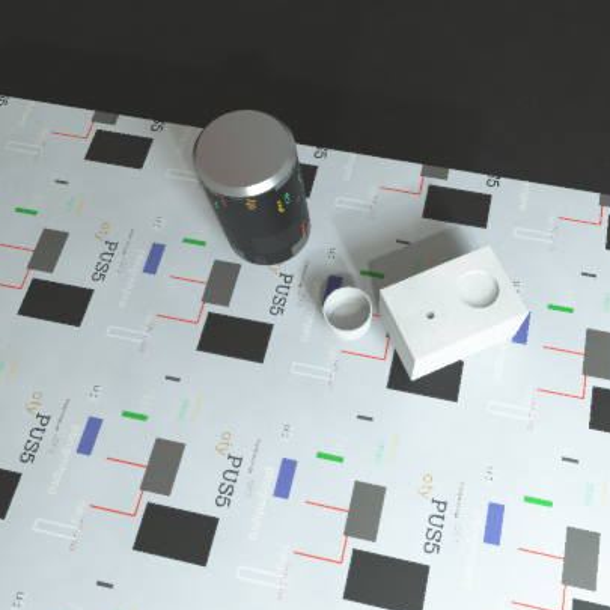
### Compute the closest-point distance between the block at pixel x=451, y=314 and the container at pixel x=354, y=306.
6 mm

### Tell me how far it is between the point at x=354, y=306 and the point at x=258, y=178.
134 mm

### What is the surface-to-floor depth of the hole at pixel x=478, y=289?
4 mm

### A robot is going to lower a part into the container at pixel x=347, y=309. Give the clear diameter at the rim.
37 mm

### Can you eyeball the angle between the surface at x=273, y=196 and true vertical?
1 deg

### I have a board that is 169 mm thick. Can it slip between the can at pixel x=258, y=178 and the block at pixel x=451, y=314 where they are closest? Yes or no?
No

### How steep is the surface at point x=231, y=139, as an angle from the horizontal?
0 deg

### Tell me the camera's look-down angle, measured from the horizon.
65 deg

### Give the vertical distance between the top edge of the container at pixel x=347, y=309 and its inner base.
23 mm

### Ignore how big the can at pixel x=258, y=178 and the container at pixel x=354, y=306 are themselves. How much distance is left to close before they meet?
57 mm

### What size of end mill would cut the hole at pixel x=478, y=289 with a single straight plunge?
31 mm

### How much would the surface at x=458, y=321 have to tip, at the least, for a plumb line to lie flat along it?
90 deg

